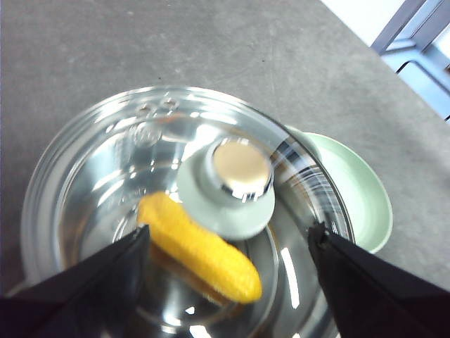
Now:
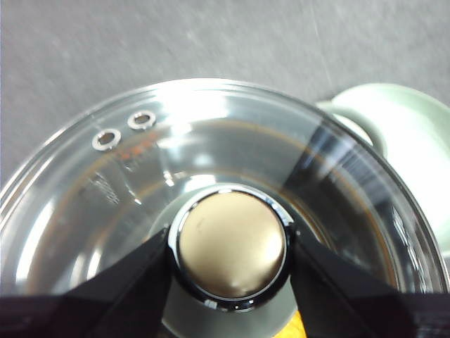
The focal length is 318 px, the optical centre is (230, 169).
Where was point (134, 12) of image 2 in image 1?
[134, 44]
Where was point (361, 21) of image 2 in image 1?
[305, 90]
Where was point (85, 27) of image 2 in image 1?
[91, 45]
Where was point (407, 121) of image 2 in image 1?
[333, 163]
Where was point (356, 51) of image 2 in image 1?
[301, 110]
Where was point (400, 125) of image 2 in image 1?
[328, 165]
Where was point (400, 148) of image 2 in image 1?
hidden
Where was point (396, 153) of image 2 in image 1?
hidden
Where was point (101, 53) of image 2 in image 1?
[103, 68]
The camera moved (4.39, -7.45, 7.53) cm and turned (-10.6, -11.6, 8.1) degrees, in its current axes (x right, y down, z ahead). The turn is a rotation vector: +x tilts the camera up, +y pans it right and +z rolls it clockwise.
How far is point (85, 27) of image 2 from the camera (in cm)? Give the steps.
In image 1: (91, 45)
Lens distortion: small
Corrected for the turn = (91, 45) rotated by (10.6, 11.6, -8.1) degrees = (134, 1)
Parallax in x = 134 - 85 = 49 px
Pixels from centre = 134 - 230 = -96 px
Depth = (focal length · move right - pixels from centre · move ahead) / parallax = (318 · 4.39 - (-96) · 7.53) / 49 = (1396.02 - (-722.88)) / 49 = 2118.9 / 49 = 43.2 cm
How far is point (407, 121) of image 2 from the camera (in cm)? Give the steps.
In image 1: (333, 163)
Lens distortion: small
Corrected for the turn = (333, 163) rotated by (10.6, 11.6, -8.1) degrees = (408, 78)
Parallax in y = 78 - 121 = -43 px
Pixels from centre = 78 - 169 = -91 px
Depth = (focal length · move down - pixels from centre · move ahead) / parallax = (318 · (-7.45) - (-91) · 7.53) / (-43) = (-2369.1 - (-685.23)) / (-43) = -1683.87 / (-43) = 39.2 cm
